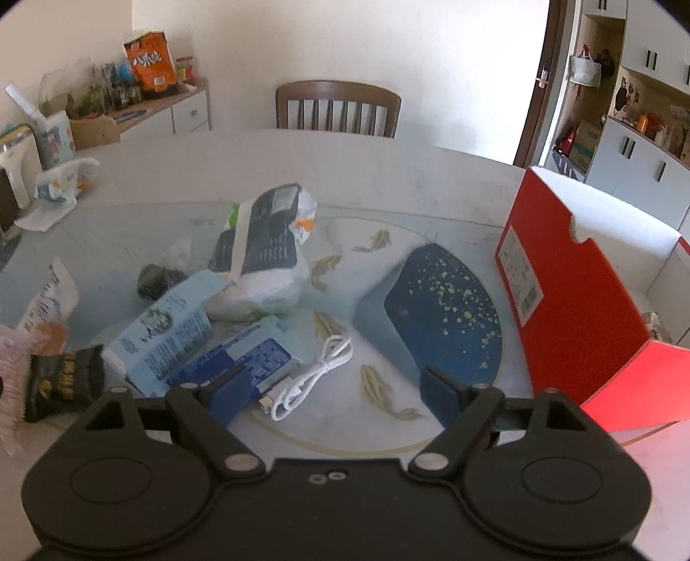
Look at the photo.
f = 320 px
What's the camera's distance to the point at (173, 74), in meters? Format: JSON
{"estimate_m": 0.788}
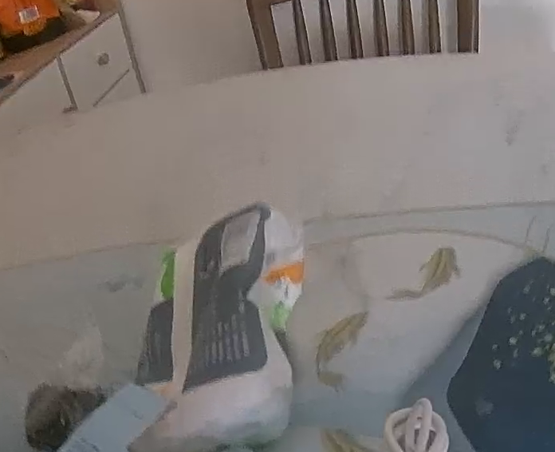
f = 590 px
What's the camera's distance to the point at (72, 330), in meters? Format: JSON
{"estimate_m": 0.344}
